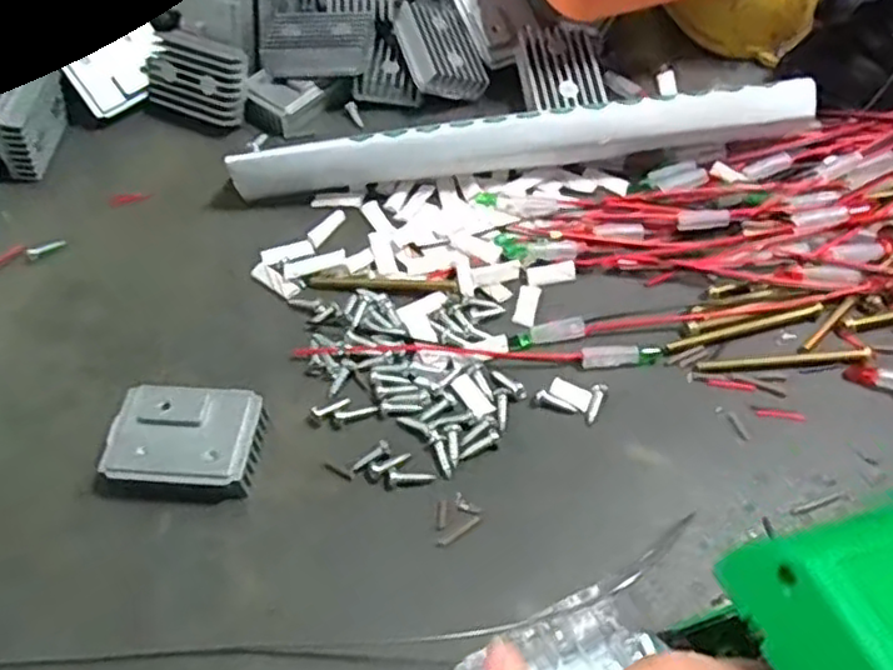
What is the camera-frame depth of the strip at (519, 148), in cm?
31.0
